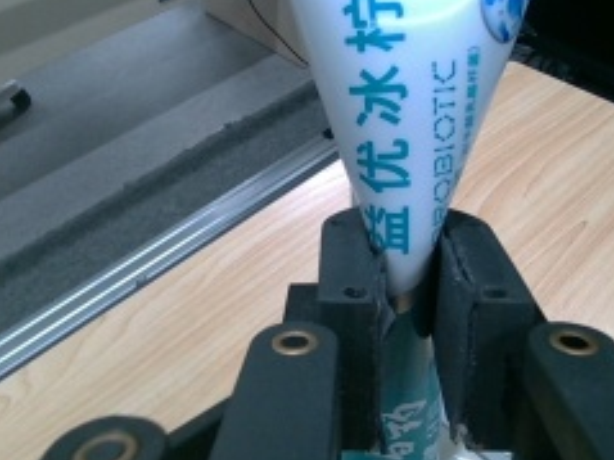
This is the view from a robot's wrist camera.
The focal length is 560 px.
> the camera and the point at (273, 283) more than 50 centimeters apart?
Nope.
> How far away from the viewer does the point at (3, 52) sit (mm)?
About 1182 millimeters.
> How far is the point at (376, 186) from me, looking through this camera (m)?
About 0.083 meters.
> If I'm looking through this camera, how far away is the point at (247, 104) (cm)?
About 160.3 centimeters.
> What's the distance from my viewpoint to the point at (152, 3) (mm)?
About 1325 millimeters.
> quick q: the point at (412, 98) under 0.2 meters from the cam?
Yep.
